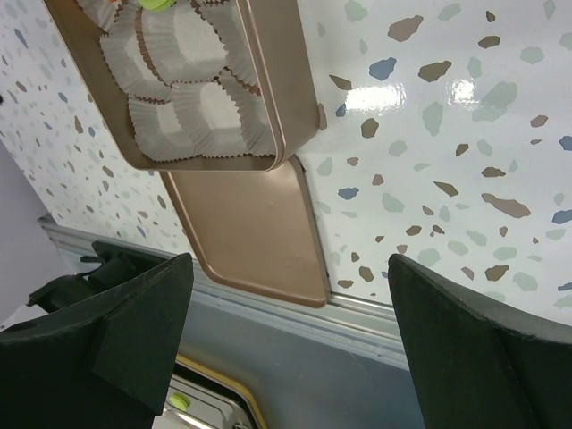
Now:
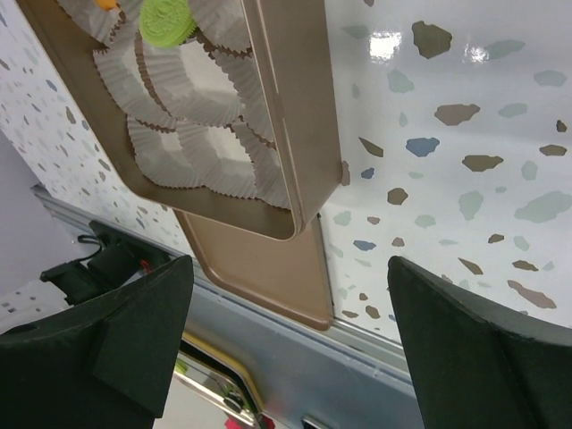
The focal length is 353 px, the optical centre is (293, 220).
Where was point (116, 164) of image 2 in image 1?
[119, 143]
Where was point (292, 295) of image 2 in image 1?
[288, 275]
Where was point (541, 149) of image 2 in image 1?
[479, 43]
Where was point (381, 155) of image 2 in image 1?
[349, 87]
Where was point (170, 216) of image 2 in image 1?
[169, 214]
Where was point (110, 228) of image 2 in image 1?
[112, 245]
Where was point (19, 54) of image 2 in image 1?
[36, 73]
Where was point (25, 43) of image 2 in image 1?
[42, 60]
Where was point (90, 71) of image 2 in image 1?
[98, 58]
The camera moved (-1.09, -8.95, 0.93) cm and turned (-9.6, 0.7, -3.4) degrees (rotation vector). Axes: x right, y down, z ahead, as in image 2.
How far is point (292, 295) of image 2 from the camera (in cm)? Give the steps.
Match in image 1: (288, 275)
Lens distortion: small
Without the rotation = (288, 275) rotated by (9.6, -0.7, 3.4) degrees = (282, 215)
Shift in y = 215 - 295 = -80 px
Pixels from centre = 215 - 220 = -5 px
Depth = (focal length * move down - pixels from centre * move ahead) / shift = (353 * (-8.95) - (-5) * 0.93) / (-80) = (-3159.35 - (-4.65)) / (-80) = -3154.7 / (-80) = 39.4 cm
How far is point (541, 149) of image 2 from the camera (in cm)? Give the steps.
Match in image 1: (479, 43)
Lens distortion: small
Without the rotation = (479, 43) rotated by (9.6, -0.7, 3.4) degrees = (506, -24)
Shift in y = -24 - 149 = -173 px
Pixels from centre = -24 - 220 = -244 px
Depth = (focal length * move down - pixels from centre * move ahead) / shift = (353 * (-8.95) - (-244) * 0.93) / (-173) = (-3159.35 - (-226.92)) / (-173) = -2932.43 / (-173) = 17.0 cm
